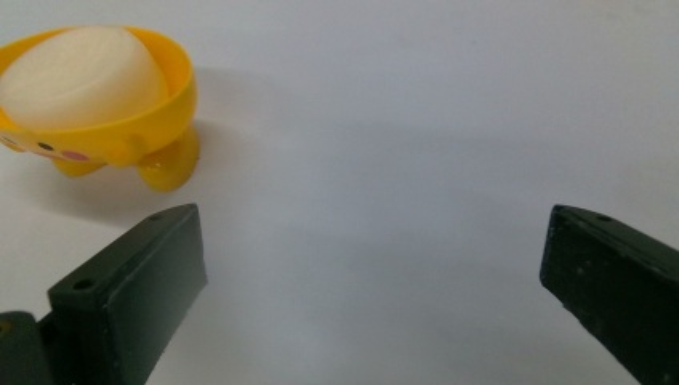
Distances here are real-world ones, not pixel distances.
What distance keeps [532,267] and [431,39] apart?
165 millimetres

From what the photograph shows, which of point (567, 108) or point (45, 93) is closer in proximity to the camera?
point (45, 93)

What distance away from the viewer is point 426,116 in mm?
200

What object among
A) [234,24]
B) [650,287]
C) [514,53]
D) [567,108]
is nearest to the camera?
[650,287]

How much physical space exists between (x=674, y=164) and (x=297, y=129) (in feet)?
0.626

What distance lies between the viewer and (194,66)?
0.246 meters

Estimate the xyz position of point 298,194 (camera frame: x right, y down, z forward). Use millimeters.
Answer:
(-20, 1, 178)

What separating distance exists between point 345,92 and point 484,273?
5.23 inches

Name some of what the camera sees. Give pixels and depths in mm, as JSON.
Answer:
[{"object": "cup", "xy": [120, 133], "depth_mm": 145}]

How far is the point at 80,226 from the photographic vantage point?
18.1cm

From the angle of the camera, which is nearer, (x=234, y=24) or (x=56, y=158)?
(x=56, y=158)

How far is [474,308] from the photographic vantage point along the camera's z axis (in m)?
0.140

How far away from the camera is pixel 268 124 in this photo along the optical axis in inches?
8.20

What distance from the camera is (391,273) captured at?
15.1 cm

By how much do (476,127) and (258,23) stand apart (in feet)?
0.595

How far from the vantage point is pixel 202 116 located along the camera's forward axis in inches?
8.60

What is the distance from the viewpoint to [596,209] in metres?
0.157

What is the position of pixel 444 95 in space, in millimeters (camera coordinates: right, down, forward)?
(64, -59, 207)
